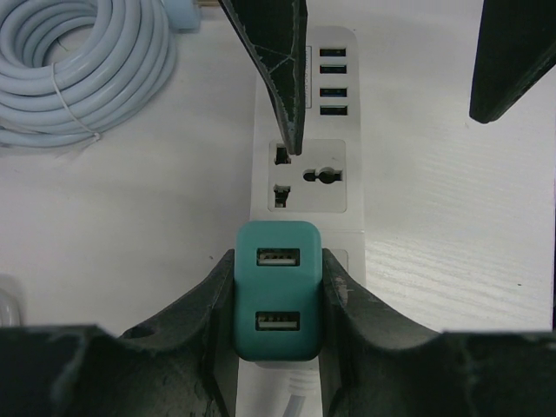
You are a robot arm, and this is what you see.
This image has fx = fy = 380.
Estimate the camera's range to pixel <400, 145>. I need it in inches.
approximately 8.3 inches
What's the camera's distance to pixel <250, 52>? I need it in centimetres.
approximately 9.7 centimetres
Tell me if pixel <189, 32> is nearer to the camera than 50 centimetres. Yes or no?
yes
